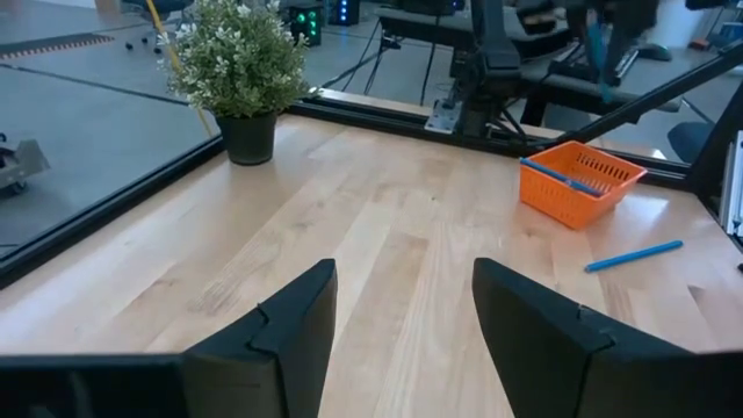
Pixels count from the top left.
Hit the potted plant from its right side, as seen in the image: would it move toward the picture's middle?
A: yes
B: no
B

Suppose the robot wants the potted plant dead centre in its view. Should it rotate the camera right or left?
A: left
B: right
A

